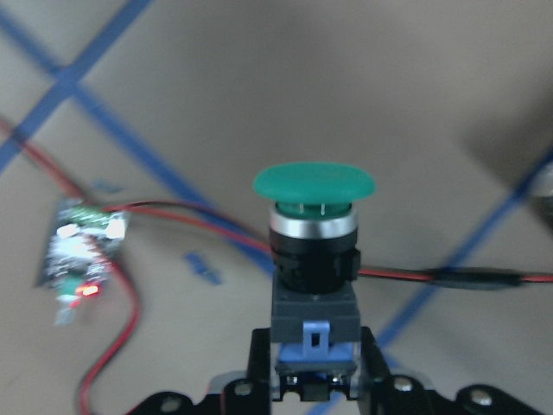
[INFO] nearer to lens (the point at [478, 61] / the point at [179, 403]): The point at [179, 403]
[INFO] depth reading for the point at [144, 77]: 25.1 centimeters
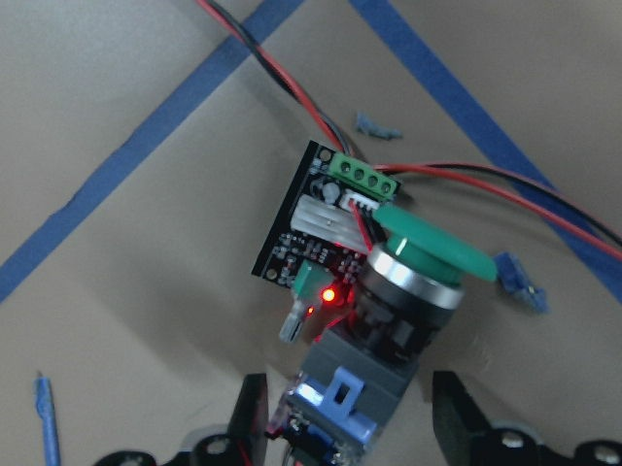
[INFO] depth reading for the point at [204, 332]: 16.6 centimeters
